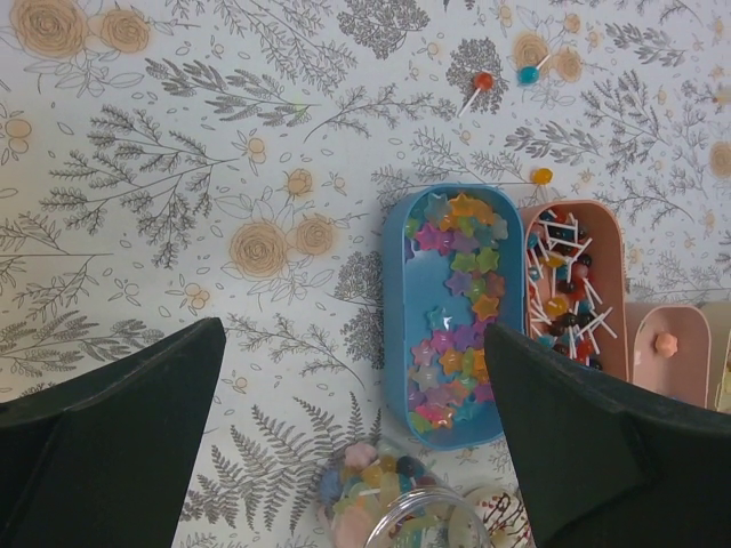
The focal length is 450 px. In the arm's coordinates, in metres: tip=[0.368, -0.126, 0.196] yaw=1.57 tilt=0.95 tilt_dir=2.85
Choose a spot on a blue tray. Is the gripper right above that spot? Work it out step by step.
Blue tray: pixel (415, 290)
Going straight down, the gripper lands at: (261, 307)
Error right in the picture ≈ 0.116 m
Error up in the picture ≈ 0.011 m
Picture right, in the arm's axes = (cos(yaw), sin(yaw)) = (cos(1.57), sin(1.57)) = (0.001, 1.000)
Picture up, in the arm's axes = (-sin(yaw), cos(yaw)) = (-1.000, 0.001)
Move = error right × picture right + error up × picture up = 0.116 × (0.001, 1.000) + 0.011 × (-1.000, 0.001) = (-0.011, 0.116) m
Target = tip + move = (0.368, -0.126) + (-0.011, 0.116) = (0.357, -0.010) m
Length of the move = √((-0.011)² + 0.116²) = 0.117 m
Lined up (within 0.02 m)? 0.117 ≥ 0.02, so no
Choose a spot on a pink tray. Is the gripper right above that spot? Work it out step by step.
Pink tray: pixel (605, 250)
Going straight down, the gripper lands at: (261, 307)
Error right in the picture ≈ 0.283 m
Error up in the picture ≈ 0.045 m
Picture right, in the arm's axes = (cos(yaw), sin(yaw)) = (cos(1.57), sin(1.57)) = (0.001, 1.000)
Picture up, in the arm's axes = (-sin(yaw), cos(yaw)) = (-1.000, 0.001)
Move = error right × picture right + error up × picture up = 0.283 × (0.001, 1.000) + 0.045 × (-1.000, 0.001) = (-0.045, 0.283) m
Target = tip + move = (0.368, -0.126) + (-0.045, 0.283) = (0.323, 0.157) m
Length of the move = √((-0.045)² + 0.283²) = 0.287 m
Lined up (within 0.02 m)? 0.287 ≥ 0.02, so no
